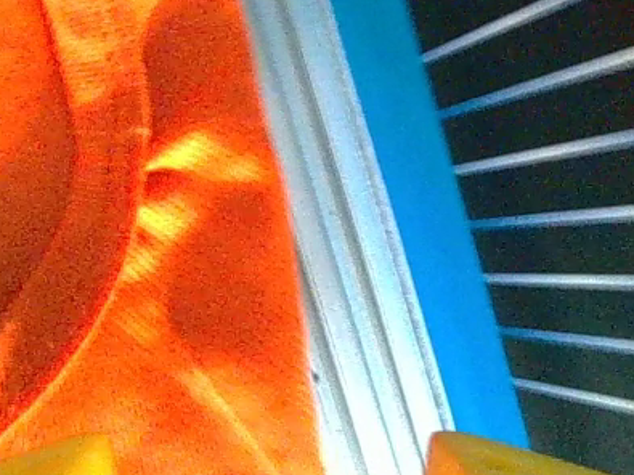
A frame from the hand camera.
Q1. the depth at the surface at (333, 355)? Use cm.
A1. That's 18.3cm.

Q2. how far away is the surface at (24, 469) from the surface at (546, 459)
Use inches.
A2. It's about 2.6in.

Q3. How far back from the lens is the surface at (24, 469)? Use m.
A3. I'd estimate 0.076m.

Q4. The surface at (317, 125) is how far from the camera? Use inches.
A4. The depth is 7.2in.

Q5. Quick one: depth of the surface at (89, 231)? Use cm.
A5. Its depth is about 11.9cm.

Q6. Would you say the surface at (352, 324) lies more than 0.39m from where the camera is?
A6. No.

